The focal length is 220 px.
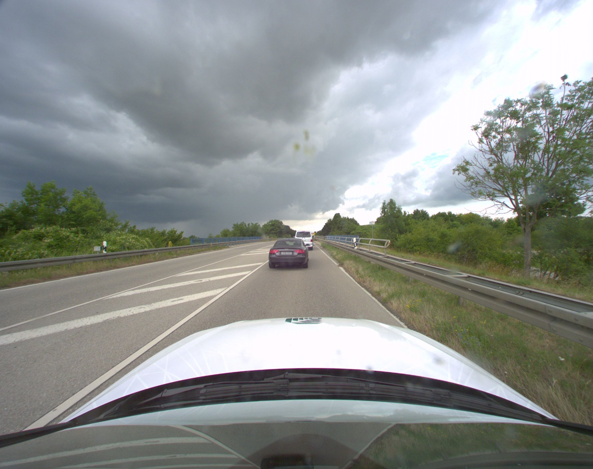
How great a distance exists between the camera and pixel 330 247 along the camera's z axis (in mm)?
20369

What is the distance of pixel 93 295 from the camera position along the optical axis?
5.84 metres

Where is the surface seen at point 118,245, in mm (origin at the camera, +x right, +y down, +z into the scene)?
(-11803, 760, 14350)

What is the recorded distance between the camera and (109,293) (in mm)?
6034

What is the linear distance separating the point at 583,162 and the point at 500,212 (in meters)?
2.93

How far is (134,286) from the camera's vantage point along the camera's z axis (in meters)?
6.83

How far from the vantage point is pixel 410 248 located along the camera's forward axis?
52.9 ft

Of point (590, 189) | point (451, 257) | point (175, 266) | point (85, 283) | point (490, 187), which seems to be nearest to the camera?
point (590, 189)

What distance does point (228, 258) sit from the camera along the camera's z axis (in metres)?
14.9

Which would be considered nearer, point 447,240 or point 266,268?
point 266,268

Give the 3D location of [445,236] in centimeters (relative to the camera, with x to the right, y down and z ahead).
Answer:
(819, 18, 1258)

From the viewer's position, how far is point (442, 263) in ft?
32.1

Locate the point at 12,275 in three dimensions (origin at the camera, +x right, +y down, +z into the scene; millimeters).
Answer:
(-9720, 1415, 7497)

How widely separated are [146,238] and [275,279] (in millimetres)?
15176

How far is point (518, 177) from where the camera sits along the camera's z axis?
285 inches

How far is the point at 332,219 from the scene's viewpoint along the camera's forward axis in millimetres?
65146

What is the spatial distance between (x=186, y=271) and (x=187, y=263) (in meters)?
3.56

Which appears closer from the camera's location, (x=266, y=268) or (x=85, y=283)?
(x=85, y=283)

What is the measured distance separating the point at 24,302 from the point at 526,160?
594 inches

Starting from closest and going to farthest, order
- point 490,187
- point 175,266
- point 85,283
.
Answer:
1. point 85,283
2. point 490,187
3. point 175,266

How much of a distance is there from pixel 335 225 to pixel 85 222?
2053 inches

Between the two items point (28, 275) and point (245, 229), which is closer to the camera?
point (28, 275)

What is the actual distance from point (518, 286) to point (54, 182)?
2435cm
